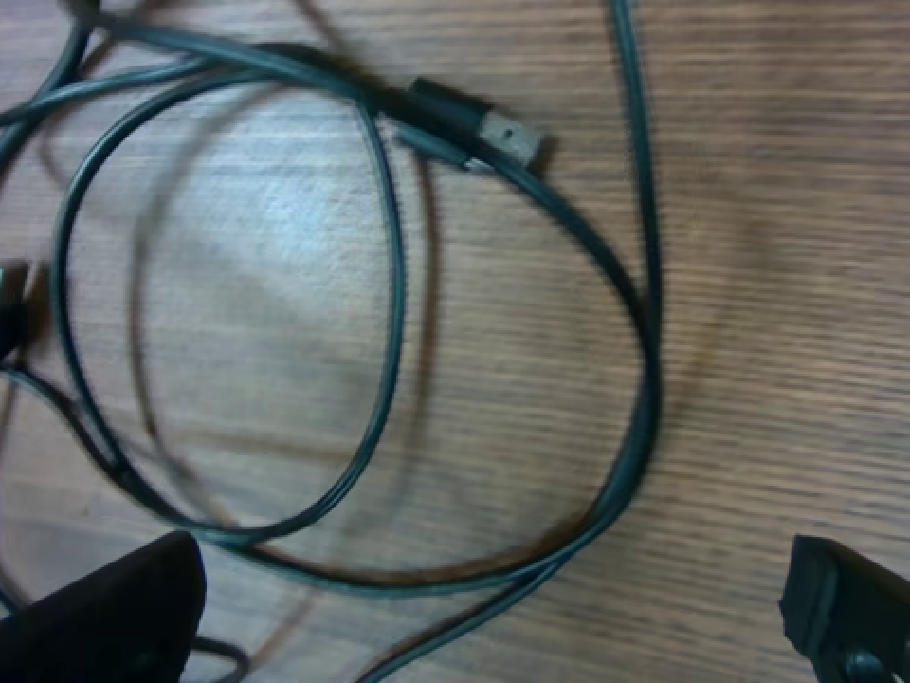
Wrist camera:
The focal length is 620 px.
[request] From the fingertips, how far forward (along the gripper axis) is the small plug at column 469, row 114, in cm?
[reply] It's 6.5 centimeters.
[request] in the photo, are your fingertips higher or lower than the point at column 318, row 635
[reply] In the photo, the fingertips appear higher than the point at column 318, row 635.
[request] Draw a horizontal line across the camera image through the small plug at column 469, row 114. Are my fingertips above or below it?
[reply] The fingertips appear below the small plug at column 469, row 114 in the camera image.
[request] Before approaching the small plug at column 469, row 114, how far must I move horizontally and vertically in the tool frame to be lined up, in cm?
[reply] You'd move 0.8 centimeters to the left and 6.0 centimeters up.
